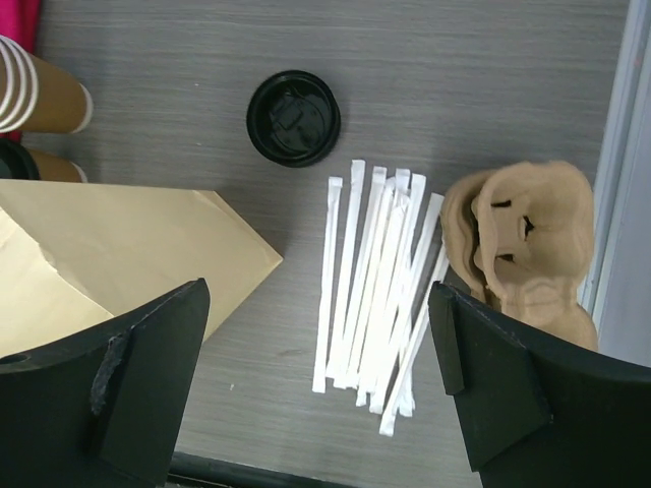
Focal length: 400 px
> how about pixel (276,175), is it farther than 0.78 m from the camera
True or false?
false
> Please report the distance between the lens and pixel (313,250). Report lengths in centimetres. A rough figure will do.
about 44 cm
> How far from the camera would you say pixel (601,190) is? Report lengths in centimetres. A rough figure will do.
about 40 cm
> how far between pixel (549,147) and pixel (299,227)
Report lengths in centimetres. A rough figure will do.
about 27 cm
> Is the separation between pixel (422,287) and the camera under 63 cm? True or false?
true
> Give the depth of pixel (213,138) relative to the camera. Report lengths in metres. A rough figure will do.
about 0.44 m
